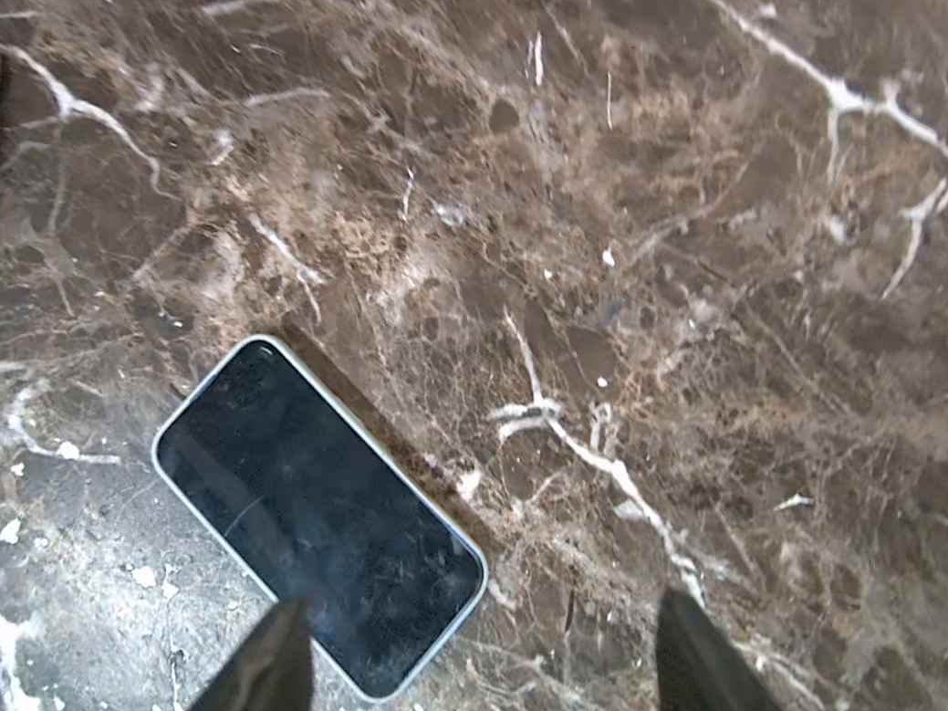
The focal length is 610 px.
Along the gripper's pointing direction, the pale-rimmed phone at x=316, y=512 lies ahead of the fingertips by 5.4 inches.
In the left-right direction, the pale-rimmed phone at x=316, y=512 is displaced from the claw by 2.8 inches left.
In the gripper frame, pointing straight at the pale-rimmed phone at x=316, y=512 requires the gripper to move down.
